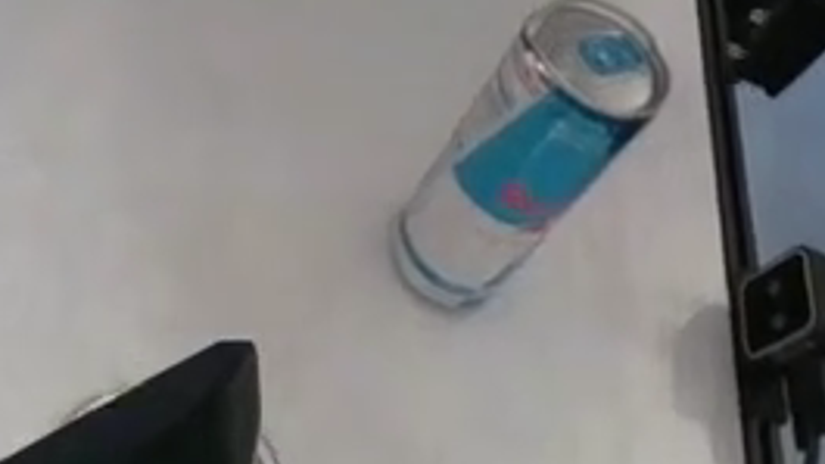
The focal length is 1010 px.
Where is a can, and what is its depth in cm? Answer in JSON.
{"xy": [571, 98], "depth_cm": 31.9}
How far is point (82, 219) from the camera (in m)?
0.373
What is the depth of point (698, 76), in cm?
58.7
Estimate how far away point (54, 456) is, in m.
0.077
